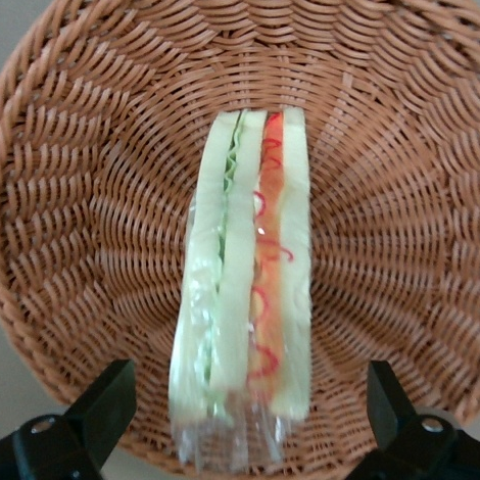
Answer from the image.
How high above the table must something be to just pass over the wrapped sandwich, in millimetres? 130
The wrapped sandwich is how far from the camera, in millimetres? 135
